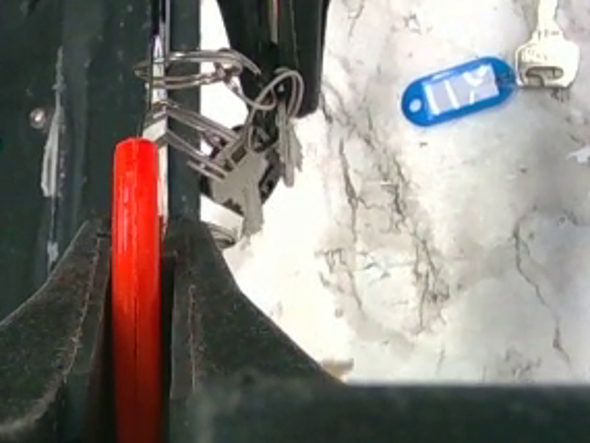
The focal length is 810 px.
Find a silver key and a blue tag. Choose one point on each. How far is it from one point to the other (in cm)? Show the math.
Silver key: at (547, 63), depth ≈ 33.3 cm
Blue tag: at (483, 83), depth ≈ 34.4 cm
Gap across the image ≈ 2.4 cm
Depth gap = 34.4 - 33.3 = 1.1 cm
Distance = sqrt(gap across the image^2 + depth gap^2) = sqrt(2.4^2 + 1.1^2) = 2.6 cm
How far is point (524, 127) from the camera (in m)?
0.33
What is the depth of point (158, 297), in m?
0.11
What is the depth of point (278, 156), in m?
0.21
